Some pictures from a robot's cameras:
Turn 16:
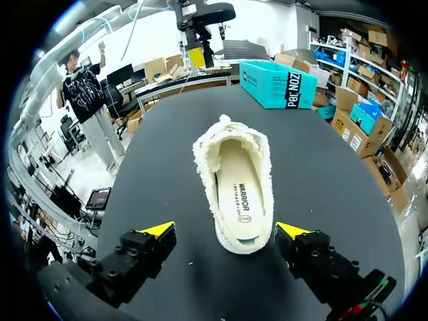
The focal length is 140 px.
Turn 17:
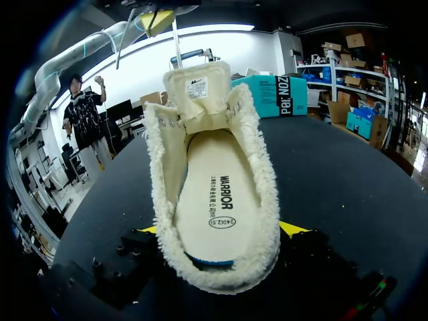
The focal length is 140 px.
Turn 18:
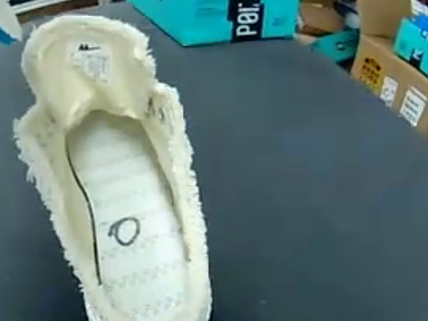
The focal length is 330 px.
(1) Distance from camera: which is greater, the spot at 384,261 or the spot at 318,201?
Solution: the spot at 318,201
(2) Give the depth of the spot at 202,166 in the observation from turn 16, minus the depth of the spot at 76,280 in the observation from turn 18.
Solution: -1.4 in
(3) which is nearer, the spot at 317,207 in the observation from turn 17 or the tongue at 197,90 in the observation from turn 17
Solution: the spot at 317,207 in the observation from turn 17
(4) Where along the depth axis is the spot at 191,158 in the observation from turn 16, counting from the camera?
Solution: 12.0 in
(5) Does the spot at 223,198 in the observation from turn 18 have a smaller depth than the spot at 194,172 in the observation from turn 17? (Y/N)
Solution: N
